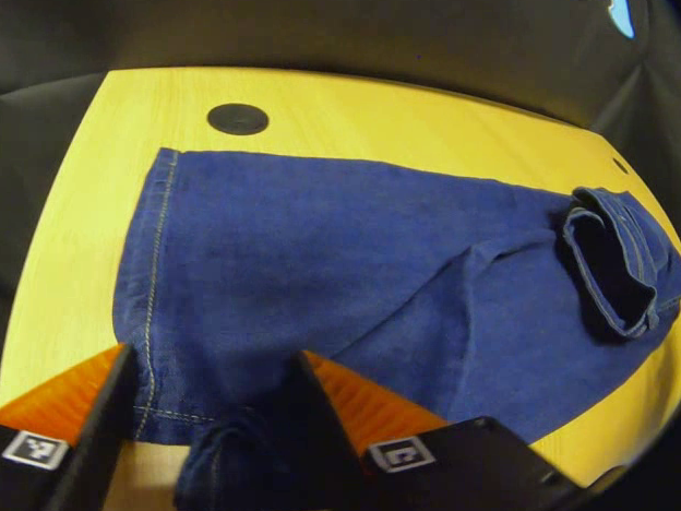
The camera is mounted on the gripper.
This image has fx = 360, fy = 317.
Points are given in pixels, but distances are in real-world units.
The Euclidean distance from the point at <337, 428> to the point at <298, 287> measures 99 mm.
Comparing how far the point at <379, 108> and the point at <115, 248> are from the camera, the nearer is the point at <115, 248>.
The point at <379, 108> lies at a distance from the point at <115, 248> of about 307 mm.
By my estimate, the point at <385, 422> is 95 mm from the camera.
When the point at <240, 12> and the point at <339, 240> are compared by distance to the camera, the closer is the point at <339, 240>.
